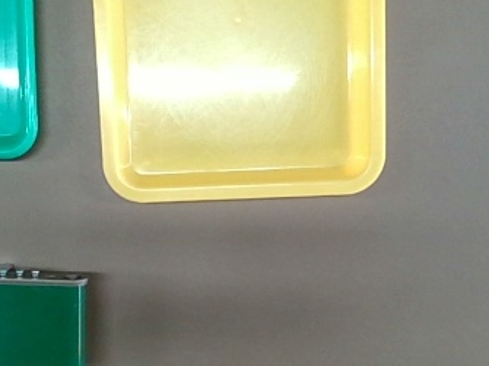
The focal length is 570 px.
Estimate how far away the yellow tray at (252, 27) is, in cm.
52.2
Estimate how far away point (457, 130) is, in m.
0.550
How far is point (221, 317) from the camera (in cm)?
57.1
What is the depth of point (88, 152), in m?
0.551
